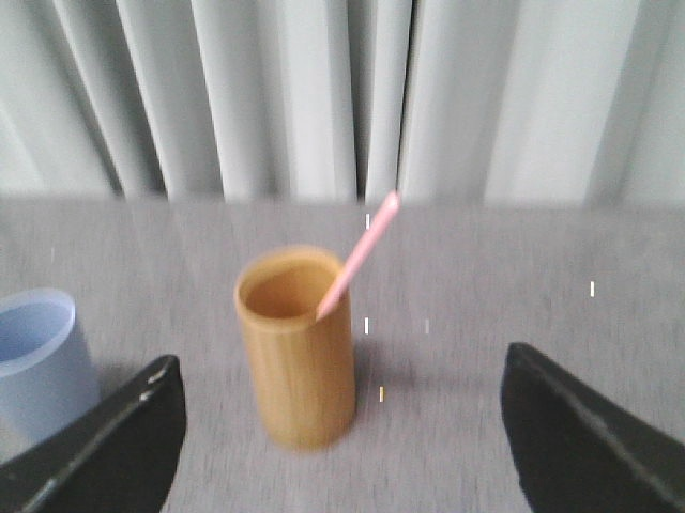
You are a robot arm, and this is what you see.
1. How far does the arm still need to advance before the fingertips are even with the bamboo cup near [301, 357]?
19.5 centimeters
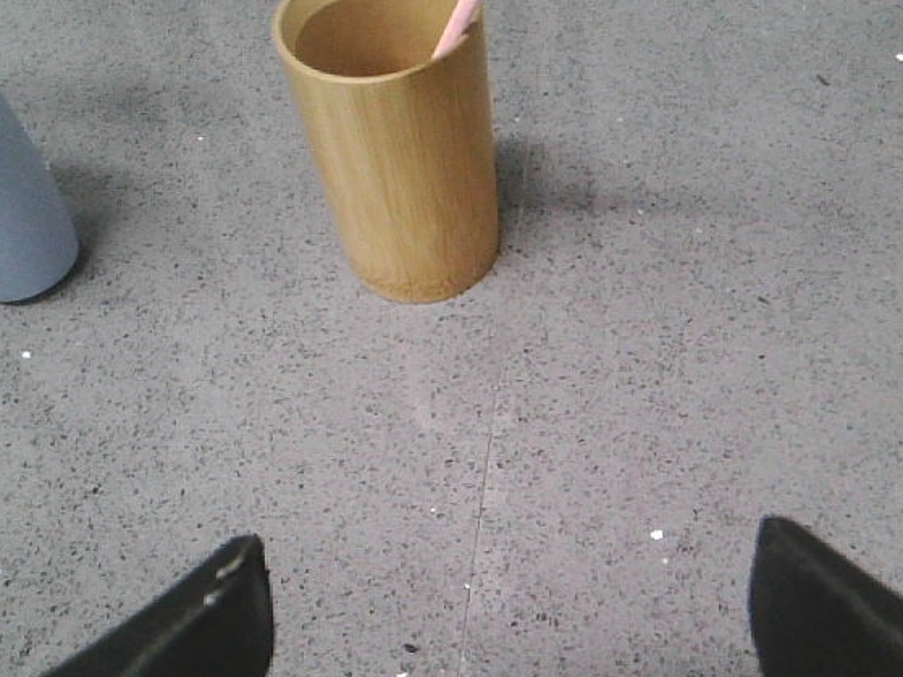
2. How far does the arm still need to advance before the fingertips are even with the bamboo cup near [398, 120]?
20.8 centimeters
